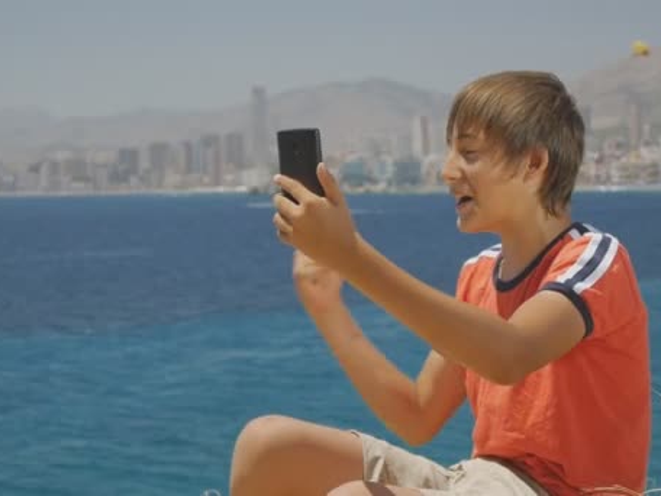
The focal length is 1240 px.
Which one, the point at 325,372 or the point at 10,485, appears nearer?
the point at 10,485

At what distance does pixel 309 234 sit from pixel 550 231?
0.67 m

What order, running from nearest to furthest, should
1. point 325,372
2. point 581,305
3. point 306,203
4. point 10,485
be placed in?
point 306,203, point 581,305, point 10,485, point 325,372

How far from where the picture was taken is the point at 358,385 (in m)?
2.44

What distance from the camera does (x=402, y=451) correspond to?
2.30 m

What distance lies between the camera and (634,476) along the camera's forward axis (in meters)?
2.20

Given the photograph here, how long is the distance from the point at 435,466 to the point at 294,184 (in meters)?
0.82

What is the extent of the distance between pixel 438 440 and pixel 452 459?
2.86ft

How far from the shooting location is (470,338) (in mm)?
1744

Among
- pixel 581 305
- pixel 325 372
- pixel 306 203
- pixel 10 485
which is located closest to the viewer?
pixel 306 203

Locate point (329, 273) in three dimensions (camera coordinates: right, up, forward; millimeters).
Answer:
(-1, -47, 2322)

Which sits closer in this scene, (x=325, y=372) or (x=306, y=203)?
(x=306, y=203)

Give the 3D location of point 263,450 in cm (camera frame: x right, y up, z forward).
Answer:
(-12, -36, 224)

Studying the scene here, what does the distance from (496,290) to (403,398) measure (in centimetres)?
34

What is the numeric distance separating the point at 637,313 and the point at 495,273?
282 mm

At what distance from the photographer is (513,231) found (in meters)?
2.19

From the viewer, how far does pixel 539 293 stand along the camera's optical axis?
198cm

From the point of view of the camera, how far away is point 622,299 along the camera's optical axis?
2092 millimetres

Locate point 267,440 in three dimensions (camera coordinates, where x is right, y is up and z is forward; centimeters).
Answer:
(-11, -35, 224)

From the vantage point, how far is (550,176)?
2.15 m

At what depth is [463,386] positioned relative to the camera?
96.6 inches

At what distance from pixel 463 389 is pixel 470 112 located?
0.62 meters
